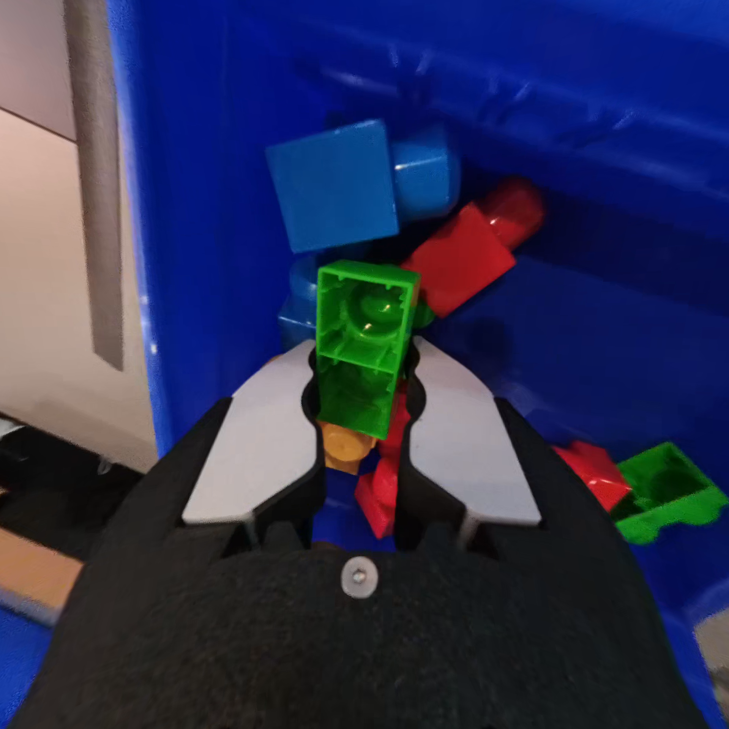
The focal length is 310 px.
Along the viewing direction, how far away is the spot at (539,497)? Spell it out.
Sixty-five millimetres
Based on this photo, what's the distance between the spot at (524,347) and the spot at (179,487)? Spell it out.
One hundred seventy-one millimetres
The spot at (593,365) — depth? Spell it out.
One hundred sixty-eight millimetres
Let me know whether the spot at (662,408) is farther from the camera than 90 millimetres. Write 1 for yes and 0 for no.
1
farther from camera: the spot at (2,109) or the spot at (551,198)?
The spot at (2,109)
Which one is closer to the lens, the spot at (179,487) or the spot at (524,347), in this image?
The spot at (179,487)
